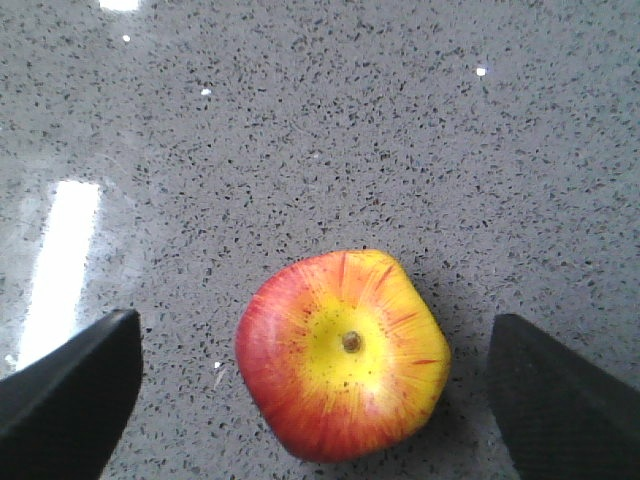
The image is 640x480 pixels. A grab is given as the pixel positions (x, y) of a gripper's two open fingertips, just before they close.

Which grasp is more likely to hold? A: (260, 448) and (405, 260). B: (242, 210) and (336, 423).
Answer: A

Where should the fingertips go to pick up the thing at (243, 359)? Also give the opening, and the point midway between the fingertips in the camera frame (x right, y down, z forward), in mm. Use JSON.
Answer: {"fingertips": [[297, 240], [378, 476]], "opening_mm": 83, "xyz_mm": [6, 44, 172]}

